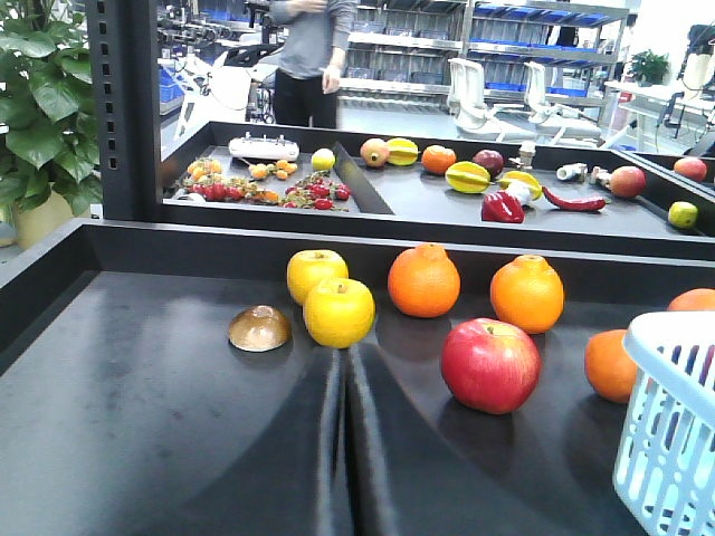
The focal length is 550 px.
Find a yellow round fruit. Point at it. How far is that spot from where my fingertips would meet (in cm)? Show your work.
Where the fingertips would meet: at (346, 385), depth ~ 12.0 cm
Yellow round fruit: at (339, 307), depth ~ 62.4 cm
Ahead = object depth - fingertip depth = 62.4 - 12.0 = 50.4 cm
Right of the fingertips ~ -0.8 cm
Down from the fingertips ~ 3.8 cm
Distance = sqrt(ahead**2 + right**2 + down**2) = sqrt(50.4**2 + (-0.8)**2 + 3.8**2) = 50.5 cm
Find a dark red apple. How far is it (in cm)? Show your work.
Pixel: (627, 183)
Edges: (627, 166), (627, 197)
Apparent span = 197 - 166 = 31 px
Physical span ~ 7.4 cm
Distance = focal length * physical span / apparent span = 550 * 7.4 / 31 = 131.3 cm
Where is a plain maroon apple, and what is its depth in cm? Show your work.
Pixel: (489, 357)
Edges: (477, 409), (502, 321)
Apparent span = sqrt((502 - 477)**2 + (409 - 321)**2) = 91 px
Physical span ~ 9.2 cm
Distance = focal length * physical span / apparent span = 550 * 9.2 / 91 = 55.6 cm
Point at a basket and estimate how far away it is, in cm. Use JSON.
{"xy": [664, 475], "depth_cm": 40.8}
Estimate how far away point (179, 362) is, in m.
0.59
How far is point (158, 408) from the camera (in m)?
0.52
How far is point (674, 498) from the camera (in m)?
0.40
